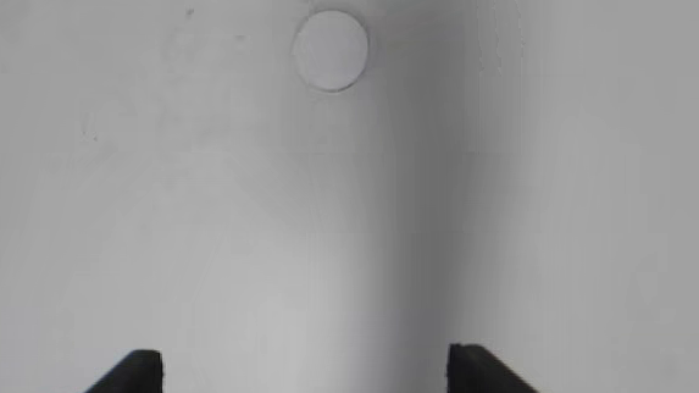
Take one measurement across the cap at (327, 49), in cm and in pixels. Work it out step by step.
Physical size ~ 4.0 cm
Edge pixels: (294, 41), (368, 59)
Size in pixels = sqrt((368 - 294)**2 + (59 - 41)**2) = 76 px
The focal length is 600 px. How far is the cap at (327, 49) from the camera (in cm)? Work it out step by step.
Distance = focal length * physical size / size in pixels = 600 * 4.0 / 76 = 31.6 cm
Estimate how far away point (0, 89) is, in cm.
33.2
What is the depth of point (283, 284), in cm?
34.0
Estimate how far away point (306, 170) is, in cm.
32.8
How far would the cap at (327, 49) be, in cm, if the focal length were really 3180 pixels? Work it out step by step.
Distance = focal length * physical size / size in pixels = 3180 * 4.0 / 76 = 167.4 cm
